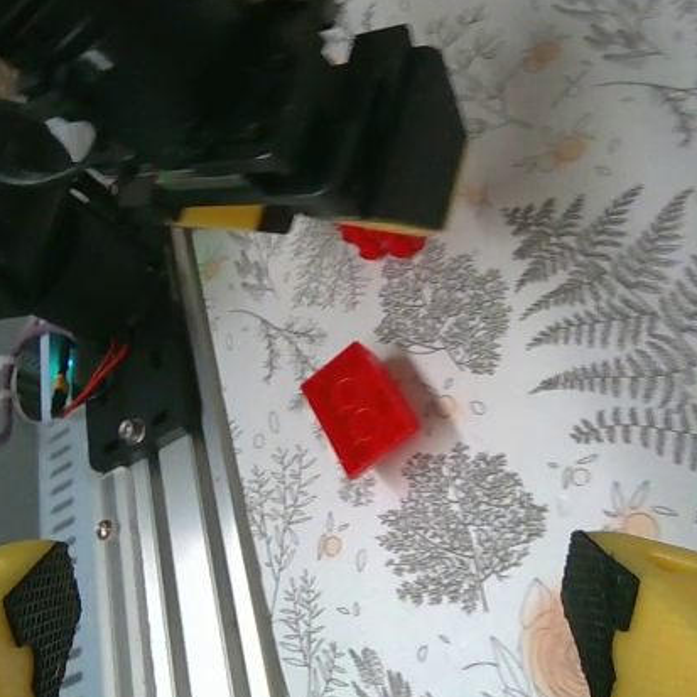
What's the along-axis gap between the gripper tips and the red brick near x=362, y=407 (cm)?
About 14.9 cm
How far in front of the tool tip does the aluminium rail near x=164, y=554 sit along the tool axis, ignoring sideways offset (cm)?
About 16.5 cm
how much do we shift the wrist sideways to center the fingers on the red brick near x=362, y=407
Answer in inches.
Right by 0.8 in
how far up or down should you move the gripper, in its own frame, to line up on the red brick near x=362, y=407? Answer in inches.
Down by 2.7 in
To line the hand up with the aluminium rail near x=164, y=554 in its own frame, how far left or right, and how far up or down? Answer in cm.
Left by 7.0 cm; down by 16.1 cm
